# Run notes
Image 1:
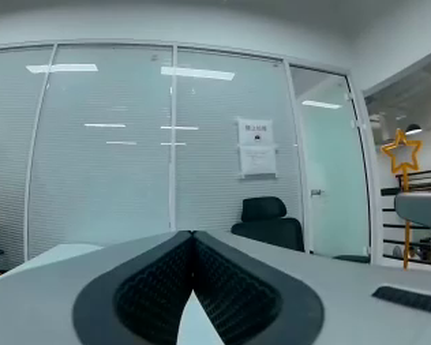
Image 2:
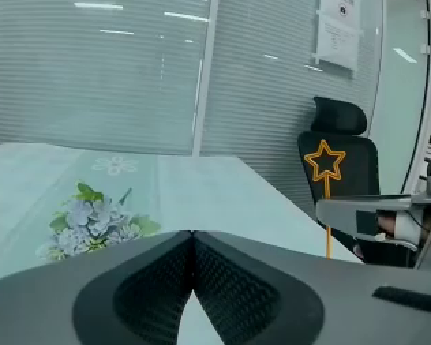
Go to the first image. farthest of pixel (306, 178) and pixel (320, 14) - Pixel (320, 14)
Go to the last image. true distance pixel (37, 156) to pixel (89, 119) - 0.24 m
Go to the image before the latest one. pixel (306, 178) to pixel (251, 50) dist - 1.35 m
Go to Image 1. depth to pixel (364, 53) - 2.07 m
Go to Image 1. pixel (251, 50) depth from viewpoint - 1.80 m
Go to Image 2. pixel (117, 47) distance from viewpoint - 0.62 m
